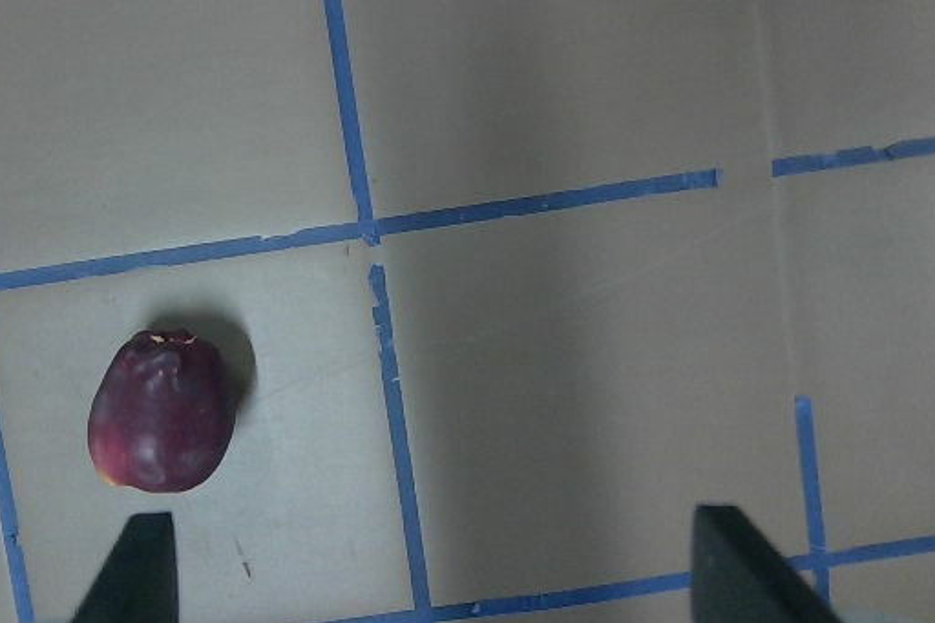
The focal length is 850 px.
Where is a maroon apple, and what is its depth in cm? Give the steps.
Pixel: (161, 424)
Edges: (161, 331), (161, 492)
Size in pixels = 492 - 331 = 161 px
Real size ≈ 8.5 cm
Depth = focal length * real size / size in pixels = 850 * 8.5 / 161 = 44.9 cm
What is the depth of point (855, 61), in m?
0.478
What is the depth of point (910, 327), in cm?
50.6
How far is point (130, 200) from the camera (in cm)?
48.8
